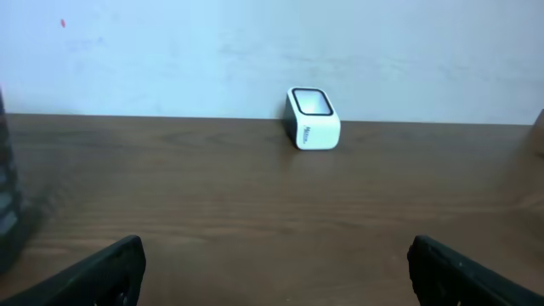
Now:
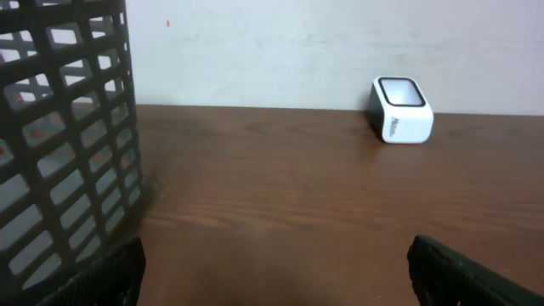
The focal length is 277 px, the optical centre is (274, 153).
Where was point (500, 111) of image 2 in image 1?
[395, 120]
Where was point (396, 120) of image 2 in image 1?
[308, 128]
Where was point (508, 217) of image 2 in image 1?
[400, 211]
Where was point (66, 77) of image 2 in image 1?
out of view
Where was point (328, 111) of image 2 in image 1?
[247, 121]
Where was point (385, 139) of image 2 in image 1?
[299, 147]
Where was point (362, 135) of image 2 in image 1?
[279, 143]
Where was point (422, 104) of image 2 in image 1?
[331, 113]
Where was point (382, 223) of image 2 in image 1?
[296, 227]
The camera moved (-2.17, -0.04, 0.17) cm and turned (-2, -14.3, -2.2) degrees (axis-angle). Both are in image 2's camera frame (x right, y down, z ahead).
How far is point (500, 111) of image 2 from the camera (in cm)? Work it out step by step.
In image 1: (395, 120)
Lens distortion: small
Without the rotation = (395, 120) rotated by (2, 14.3, 2.2) degrees = (492, 111)
Parallax in x = 492 − 500 = -8 px, too small to triangulate
Depth by eye ≈ 62.7 cm
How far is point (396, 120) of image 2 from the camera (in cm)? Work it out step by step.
In image 1: (308, 128)
Lens distortion: small
Without the rotation = (308, 128) rotated by (2, 14.3, 2.2) degrees = (383, 119)
Parallax in x = 383 − 396 = -13 px
Pixels from centre = 383 − 274 = 109 px
Depth = (focal length × move right − pixels from centre × move ahead) / parallax = (277 × (-2.17) − 109 × 0.17) / (-13) = (-601.09 − 18.53) / (-13) = -619.62 / (-13) = 47.7 cm
